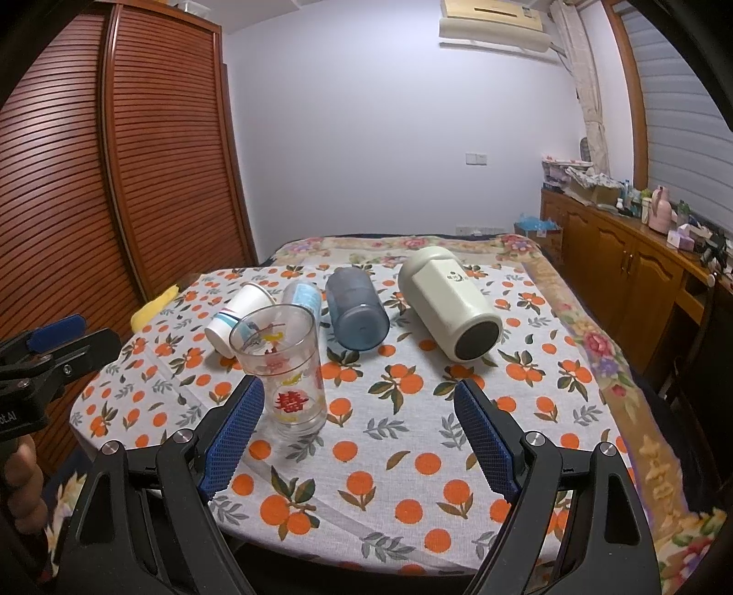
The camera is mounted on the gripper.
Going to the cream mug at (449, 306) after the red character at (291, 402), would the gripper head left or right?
right
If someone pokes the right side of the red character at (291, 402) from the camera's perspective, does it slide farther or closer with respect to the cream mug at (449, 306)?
farther
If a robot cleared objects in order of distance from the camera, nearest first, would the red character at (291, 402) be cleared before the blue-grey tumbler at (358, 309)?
yes
